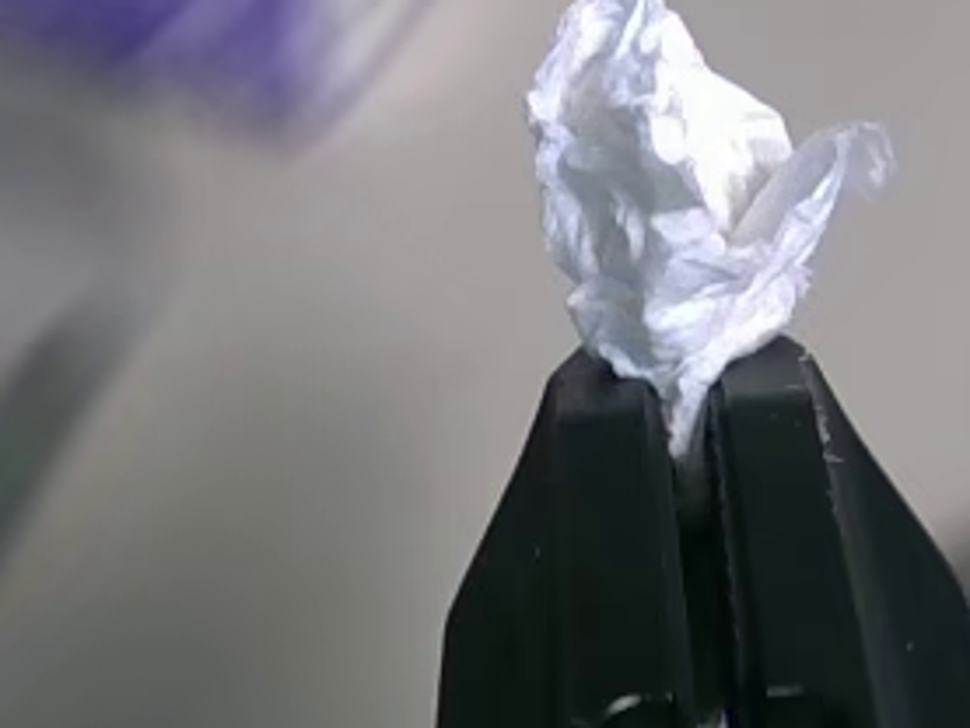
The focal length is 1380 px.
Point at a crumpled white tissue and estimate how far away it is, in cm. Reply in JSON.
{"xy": [684, 194], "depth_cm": 11.1}
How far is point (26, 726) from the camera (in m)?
0.229
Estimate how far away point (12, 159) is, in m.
0.317
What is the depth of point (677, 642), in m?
0.087
